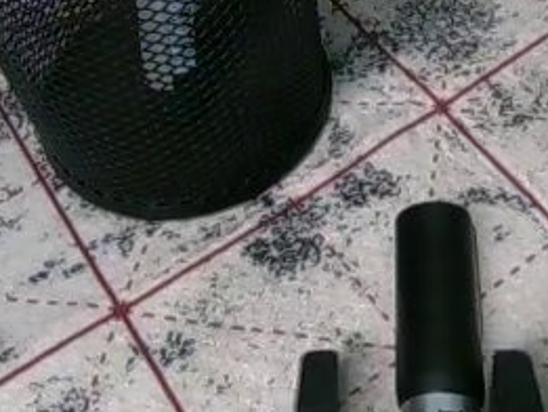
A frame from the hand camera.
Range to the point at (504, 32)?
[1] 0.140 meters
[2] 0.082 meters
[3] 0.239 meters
3
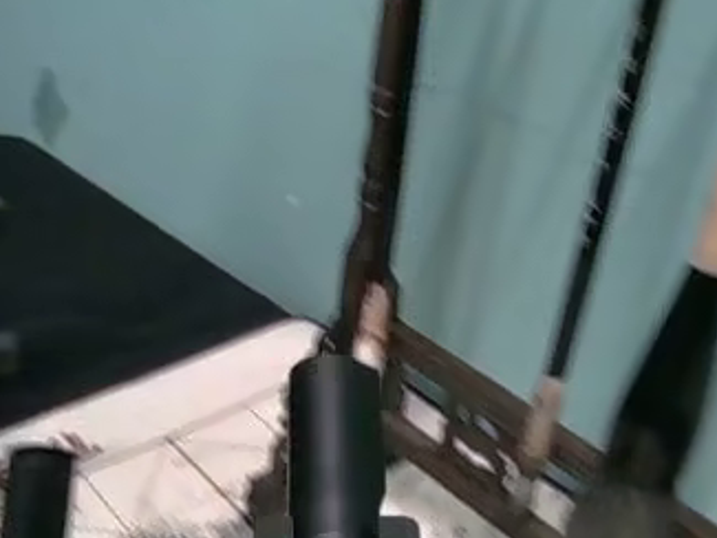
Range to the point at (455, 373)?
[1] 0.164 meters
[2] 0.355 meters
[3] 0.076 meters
2
